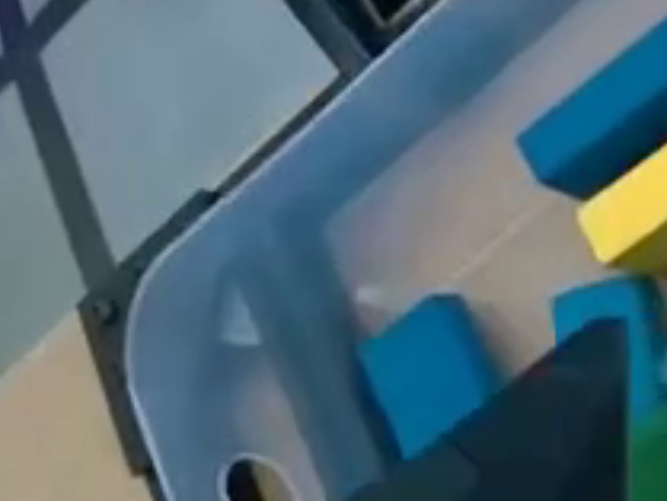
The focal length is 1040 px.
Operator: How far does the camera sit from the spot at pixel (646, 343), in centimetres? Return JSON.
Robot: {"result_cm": 22.5}
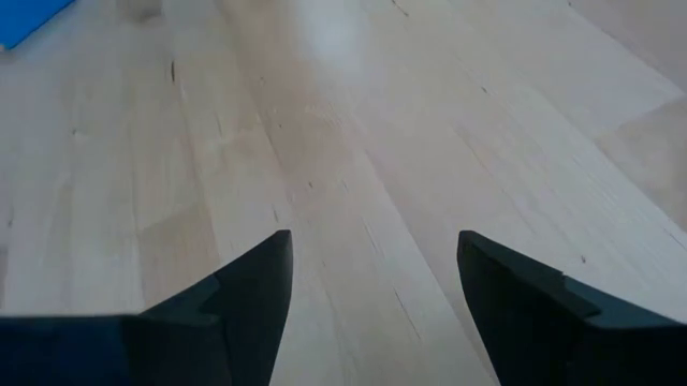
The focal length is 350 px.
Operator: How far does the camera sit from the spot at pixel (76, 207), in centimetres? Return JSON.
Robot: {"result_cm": 22.6}
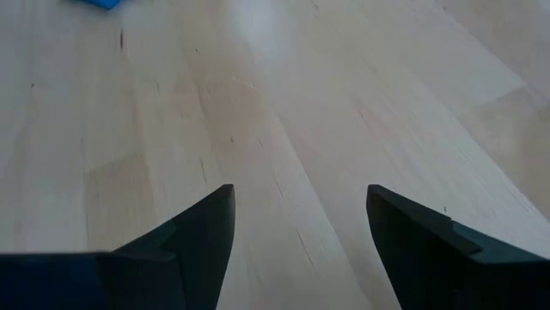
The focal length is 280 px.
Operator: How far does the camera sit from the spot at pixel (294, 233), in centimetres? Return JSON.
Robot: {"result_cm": 15.0}
